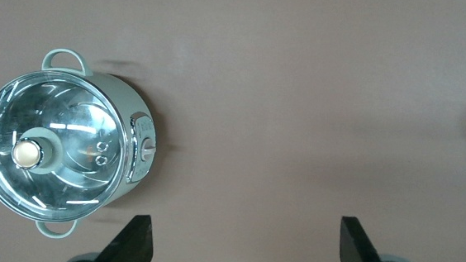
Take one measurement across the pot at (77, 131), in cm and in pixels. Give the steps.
Physical size ≈ 24.2 cm
Edge pixels: (17, 78), (110, 201)
Apparent size = √((110 - 17)² + (201 - 78)²) = 154 px
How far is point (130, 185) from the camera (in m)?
0.554
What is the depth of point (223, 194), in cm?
63.6
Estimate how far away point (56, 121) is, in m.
0.558
